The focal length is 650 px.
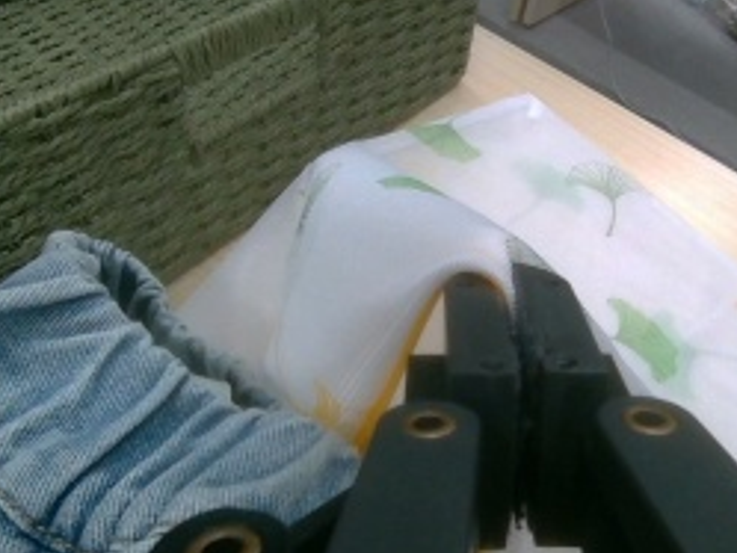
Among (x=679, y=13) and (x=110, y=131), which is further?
(x=679, y=13)

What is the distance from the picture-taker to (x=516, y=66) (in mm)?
481

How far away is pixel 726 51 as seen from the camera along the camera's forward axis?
1.809 metres

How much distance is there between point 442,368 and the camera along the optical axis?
84 mm

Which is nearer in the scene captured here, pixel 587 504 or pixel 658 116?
pixel 587 504

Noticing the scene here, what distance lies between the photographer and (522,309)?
0.094 meters

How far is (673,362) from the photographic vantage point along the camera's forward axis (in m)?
0.324

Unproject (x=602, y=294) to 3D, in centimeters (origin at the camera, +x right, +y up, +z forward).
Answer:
(13.1, -1.0, 34.8)

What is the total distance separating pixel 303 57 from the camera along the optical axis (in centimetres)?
31.8

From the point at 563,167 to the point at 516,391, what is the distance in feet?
1.197

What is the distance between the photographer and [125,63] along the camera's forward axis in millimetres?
248

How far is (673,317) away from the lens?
0.343 m

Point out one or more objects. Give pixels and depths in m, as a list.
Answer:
- white leaf-print cloth [646, 291]: 0.352 m

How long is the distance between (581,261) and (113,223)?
0.799ft

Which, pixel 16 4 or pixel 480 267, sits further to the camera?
pixel 16 4

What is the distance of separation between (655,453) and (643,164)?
1.339 ft

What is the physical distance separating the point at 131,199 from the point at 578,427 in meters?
0.246

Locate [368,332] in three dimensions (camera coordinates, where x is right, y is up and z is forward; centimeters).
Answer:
(0.0, -1.2, 13.8)
